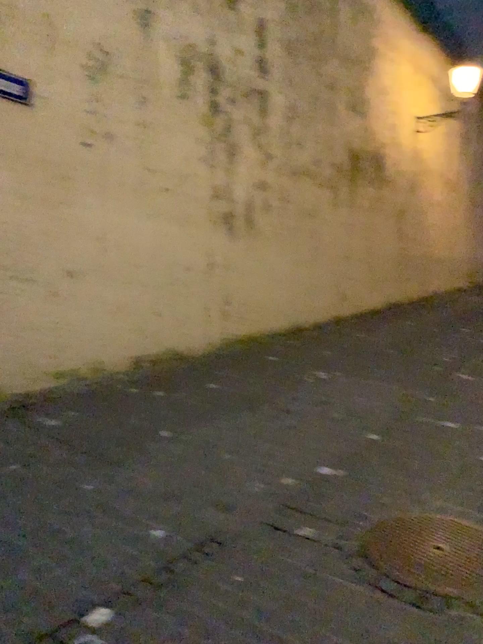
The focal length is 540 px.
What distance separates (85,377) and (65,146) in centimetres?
207

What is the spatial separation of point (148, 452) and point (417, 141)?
119 inches

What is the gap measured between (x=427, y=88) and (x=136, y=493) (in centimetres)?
375

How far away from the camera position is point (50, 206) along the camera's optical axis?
463cm

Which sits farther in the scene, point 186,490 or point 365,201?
point 365,201

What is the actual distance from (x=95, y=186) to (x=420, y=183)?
2813 millimetres

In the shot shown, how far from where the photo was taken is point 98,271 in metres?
4.94

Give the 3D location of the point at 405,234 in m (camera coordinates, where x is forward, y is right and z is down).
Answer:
(3.82, 1.17, -0.58)

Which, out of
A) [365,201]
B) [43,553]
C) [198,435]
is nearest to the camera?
[43,553]

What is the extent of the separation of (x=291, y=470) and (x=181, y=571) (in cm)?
127

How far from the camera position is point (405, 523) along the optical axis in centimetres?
286

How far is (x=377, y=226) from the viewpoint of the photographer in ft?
14.2

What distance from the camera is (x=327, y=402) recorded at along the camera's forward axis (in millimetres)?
4801

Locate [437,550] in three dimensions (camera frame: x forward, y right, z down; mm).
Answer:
(2609, 959, 1148)

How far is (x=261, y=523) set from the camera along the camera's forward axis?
2.83 m

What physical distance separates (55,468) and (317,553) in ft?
5.63

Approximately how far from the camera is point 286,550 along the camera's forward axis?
101 inches

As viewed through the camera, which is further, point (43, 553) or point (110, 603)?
point (43, 553)

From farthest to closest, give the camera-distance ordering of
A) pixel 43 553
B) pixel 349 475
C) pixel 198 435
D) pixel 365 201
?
pixel 365 201 → pixel 198 435 → pixel 349 475 → pixel 43 553

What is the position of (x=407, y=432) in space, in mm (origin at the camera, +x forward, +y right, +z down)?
(4227, 1316, 928)

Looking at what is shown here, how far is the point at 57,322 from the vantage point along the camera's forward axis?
4.74 m

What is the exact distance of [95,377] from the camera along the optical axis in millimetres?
4977
